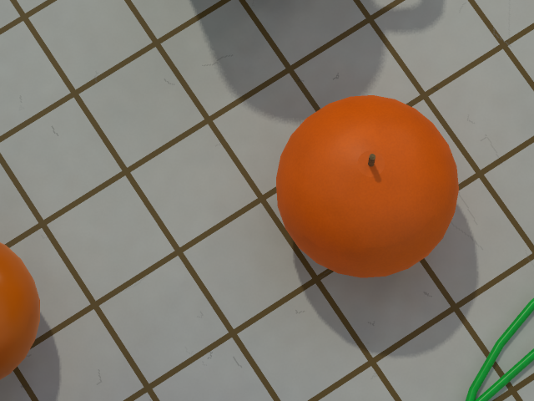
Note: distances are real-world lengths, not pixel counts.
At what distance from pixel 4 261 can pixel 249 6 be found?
0.557ft

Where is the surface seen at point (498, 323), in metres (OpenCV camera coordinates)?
(0.100, 0.053, 0.796)

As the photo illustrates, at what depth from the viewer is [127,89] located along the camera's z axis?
0.824 m

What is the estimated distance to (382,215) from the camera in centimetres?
74.1

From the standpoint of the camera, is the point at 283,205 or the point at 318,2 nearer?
the point at 283,205

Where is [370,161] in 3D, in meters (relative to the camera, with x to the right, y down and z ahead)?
(0.041, -0.015, 0.734)

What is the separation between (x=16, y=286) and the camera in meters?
0.750

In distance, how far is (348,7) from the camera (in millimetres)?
833

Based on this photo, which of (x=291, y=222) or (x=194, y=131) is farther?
(x=194, y=131)

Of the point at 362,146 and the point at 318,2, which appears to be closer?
the point at 362,146

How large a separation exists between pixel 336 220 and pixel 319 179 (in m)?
0.018

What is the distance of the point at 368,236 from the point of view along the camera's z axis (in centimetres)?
74.4

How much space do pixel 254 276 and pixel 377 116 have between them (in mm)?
97

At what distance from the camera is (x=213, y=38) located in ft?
2.721

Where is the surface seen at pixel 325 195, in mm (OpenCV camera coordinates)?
(24, -2, 744)

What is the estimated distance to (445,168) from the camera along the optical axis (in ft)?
2.477

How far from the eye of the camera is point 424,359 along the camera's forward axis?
792 mm

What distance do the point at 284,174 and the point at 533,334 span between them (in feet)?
0.432

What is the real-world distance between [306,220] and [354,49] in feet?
0.360

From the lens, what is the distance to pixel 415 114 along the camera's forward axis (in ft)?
2.499

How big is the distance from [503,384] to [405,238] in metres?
0.086
